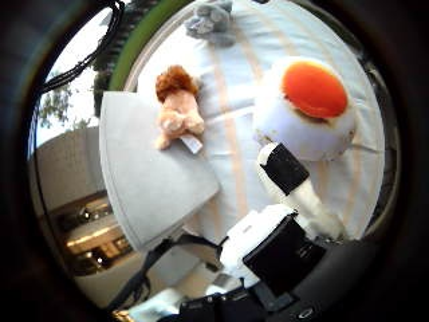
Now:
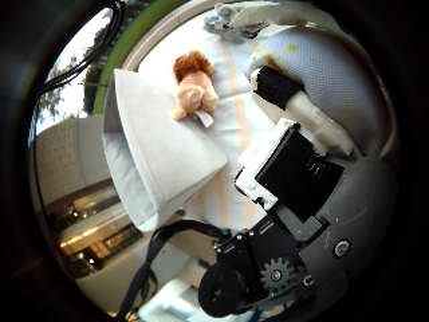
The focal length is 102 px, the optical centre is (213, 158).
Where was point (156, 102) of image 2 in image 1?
[140, 131]
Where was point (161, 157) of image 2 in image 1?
[138, 201]
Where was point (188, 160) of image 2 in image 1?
[168, 199]
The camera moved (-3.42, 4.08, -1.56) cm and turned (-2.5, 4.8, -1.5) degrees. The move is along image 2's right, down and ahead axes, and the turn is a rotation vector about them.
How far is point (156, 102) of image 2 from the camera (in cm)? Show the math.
Match in image 1: (140, 131)
Lens distortion: too large to triangulate
Depth ~ 14.7 cm
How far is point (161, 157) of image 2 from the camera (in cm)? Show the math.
Match in image 1: (138, 201)
Lens distortion: too large to triangulate
Depth ~ 9.8 cm
